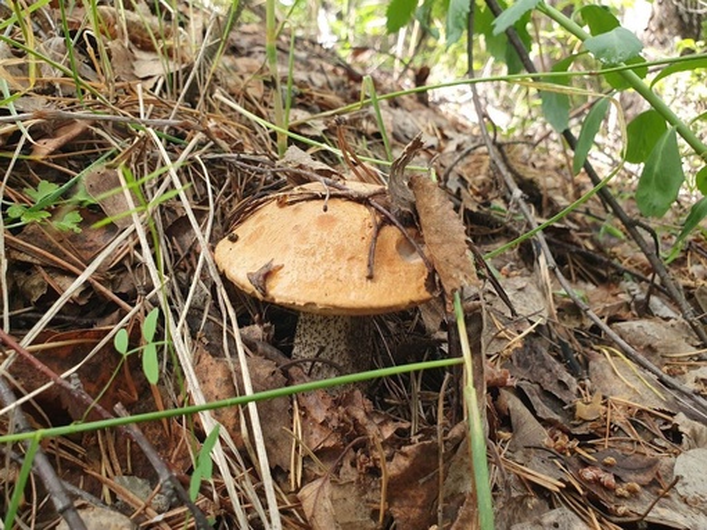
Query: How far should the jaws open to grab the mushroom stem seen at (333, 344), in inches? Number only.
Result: 1.1
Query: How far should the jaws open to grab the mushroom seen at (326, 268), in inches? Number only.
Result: 3.1
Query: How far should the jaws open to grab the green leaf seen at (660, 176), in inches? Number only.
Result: 0.8
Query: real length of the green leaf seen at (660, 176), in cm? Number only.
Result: 4.7
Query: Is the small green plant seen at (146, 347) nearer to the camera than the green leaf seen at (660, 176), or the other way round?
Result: small green plant
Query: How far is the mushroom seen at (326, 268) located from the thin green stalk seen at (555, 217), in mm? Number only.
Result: 121
